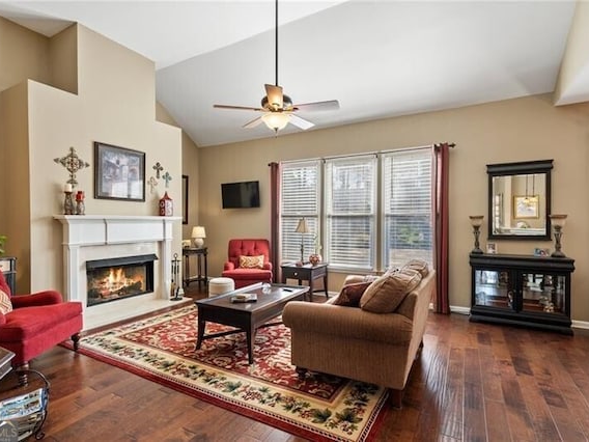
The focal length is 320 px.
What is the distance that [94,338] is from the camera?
359cm

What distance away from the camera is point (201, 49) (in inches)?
183

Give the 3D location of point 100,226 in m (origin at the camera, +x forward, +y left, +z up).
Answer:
(4.31, 2.64, -0.08)

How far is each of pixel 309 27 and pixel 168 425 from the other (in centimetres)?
444

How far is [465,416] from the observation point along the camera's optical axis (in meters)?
2.27

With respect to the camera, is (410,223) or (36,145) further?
(410,223)

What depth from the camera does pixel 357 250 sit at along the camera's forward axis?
5648 mm

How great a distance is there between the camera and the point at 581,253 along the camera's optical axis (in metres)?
4.23

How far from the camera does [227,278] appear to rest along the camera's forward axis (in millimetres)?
5185

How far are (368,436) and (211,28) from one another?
15.3 feet

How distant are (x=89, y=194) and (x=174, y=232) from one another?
1601 millimetres

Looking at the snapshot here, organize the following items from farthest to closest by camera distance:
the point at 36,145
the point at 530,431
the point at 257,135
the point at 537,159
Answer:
1. the point at 257,135
2. the point at 537,159
3. the point at 36,145
4. the point at 530,431

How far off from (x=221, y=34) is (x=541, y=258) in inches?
199

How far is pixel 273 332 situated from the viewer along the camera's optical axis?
391 centimetres

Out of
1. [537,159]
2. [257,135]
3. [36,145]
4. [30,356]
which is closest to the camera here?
[30,356]

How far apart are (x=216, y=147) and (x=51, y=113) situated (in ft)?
11.6

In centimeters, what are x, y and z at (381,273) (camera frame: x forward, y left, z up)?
(540, -143, -87)

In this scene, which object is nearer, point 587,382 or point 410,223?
point 587,382

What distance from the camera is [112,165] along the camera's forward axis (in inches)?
180

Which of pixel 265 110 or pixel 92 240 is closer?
pixel 265 110

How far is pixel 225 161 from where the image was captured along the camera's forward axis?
23.0 ft

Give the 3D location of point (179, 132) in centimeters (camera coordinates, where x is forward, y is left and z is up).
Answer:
(567, 204, 157)

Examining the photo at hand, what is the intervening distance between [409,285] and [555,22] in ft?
11.4
